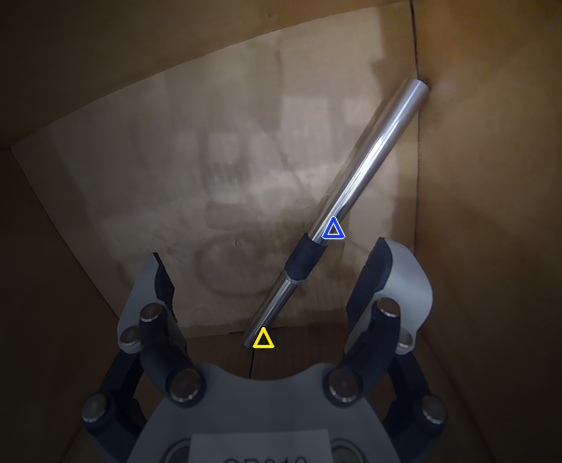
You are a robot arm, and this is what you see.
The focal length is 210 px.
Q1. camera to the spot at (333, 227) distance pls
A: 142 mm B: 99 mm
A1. A

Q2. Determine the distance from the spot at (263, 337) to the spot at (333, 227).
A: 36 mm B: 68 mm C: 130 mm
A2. C

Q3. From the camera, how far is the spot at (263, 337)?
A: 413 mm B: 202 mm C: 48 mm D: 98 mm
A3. B

